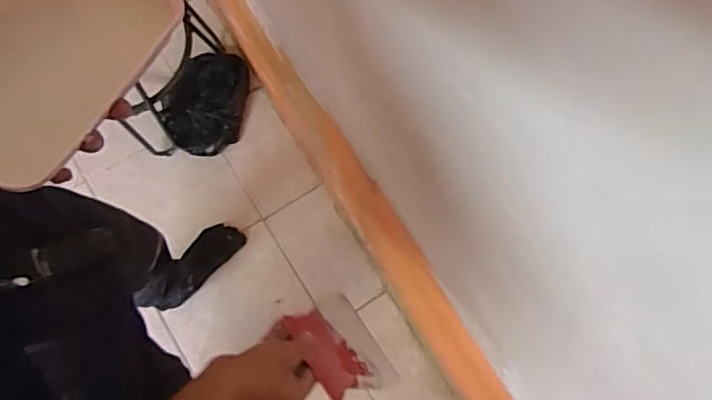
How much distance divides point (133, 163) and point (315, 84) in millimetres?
790

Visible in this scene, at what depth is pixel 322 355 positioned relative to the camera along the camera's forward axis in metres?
0.582

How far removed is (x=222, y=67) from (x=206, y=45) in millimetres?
63

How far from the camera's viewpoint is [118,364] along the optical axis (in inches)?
17.98

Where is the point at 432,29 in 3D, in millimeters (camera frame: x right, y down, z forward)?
(42, -92, 297)

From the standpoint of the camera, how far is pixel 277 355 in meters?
0.529

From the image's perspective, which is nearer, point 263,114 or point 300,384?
point 300,384

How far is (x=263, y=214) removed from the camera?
1.398 metres

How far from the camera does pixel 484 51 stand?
0.264 m

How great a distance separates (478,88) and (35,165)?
0.302m

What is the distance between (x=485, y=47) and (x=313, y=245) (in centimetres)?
113.8

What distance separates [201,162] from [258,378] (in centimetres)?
98.3

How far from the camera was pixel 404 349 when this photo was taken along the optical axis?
126.2 centimetres

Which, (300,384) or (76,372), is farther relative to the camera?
(300,384)

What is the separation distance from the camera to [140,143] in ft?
4.611

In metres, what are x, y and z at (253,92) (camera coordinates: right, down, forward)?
(-0.256, -0.273, 1.430)

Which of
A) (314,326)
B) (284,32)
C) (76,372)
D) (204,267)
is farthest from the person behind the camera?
(204,267)

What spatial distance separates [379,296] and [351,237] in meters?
0.157

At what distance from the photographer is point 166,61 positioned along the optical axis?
1.425 m

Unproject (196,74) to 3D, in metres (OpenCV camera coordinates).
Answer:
(-0.395, -0.315, 1.422)

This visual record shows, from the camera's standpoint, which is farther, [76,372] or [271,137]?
[271,137]

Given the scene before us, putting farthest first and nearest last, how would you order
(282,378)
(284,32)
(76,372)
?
(284,32)
(282,378)
(76,372)

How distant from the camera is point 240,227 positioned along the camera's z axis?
1381mm
